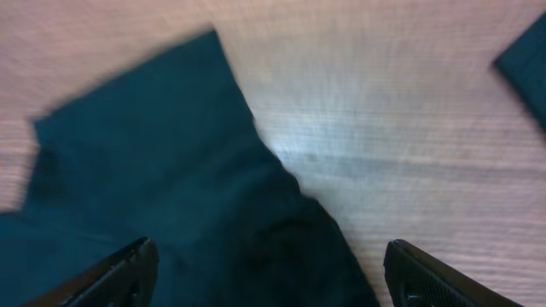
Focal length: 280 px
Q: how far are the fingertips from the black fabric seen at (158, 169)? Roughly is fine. 5 in
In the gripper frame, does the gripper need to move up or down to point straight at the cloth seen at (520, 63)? up
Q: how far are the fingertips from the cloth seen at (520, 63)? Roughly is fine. 8 in
